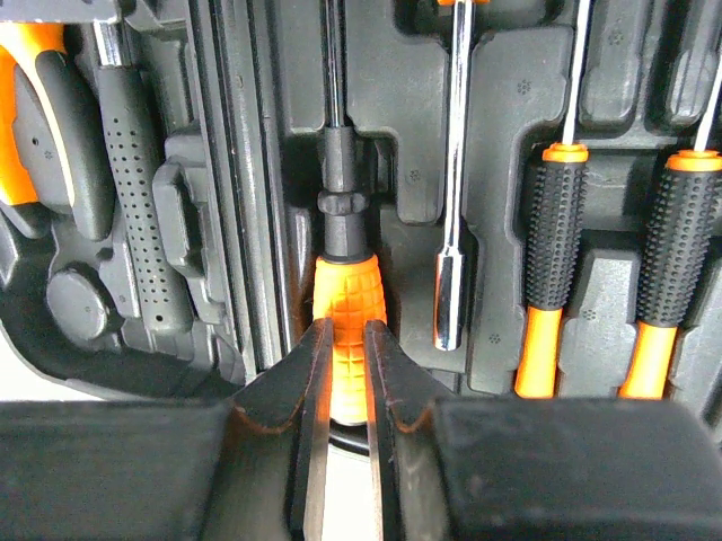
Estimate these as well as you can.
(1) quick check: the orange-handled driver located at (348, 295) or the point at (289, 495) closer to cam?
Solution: the point at (289, 495)
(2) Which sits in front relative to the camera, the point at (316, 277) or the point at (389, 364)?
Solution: the point at (389, 364)
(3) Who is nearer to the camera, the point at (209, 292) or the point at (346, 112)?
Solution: the point at (346, 112)
